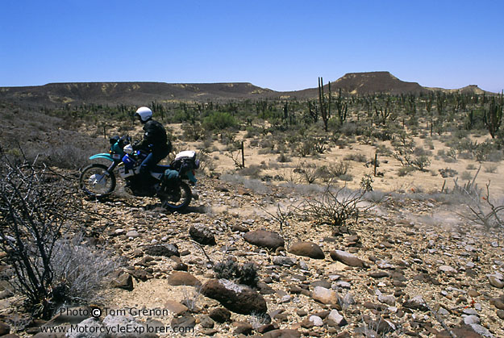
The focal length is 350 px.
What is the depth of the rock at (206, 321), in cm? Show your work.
Edge pixels: (199, 322), (214, 322)
Actual span ≈ 11.7 cm
Span in pixels = 214 − 199 = 15 px
Distance = focal length × actual span ÷ span in pixels = 350 × 11.7 ÷ 15 = 273.0 cm
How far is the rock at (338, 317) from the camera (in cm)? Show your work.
Edge pixels: (327, 318), (345, 319)
Actual span ≈ 15.6 cm
Span in pixels = √((345 − 327)² + (319 − 318)²) = 18 px
Distance = focal length × actual span ÷ span in pixels = 350 × 15.6 ÷ 18 = 303.3 cm
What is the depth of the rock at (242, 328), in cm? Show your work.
Edge pixels: (234, 329), (252, 329)
Actual span ≈ 14.8 cm
Span in pixels = 252 − 234 = 18 px
Distance = focal length × actual span ÷ span in pixels = 350 × 14.8 ÷ 18 = 287.8 cm
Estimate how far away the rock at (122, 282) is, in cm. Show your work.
Edge pixels: (110, 283), (133, 282)
Actual span ≈ 20.0 cm
Span in pixels = √((133 − 110)² + (283 − 282)²) = 23 px
Distance = focal length × actual span ÷ span in pixels = 350 × 20.0 ÷ 23 = 304.3 cm
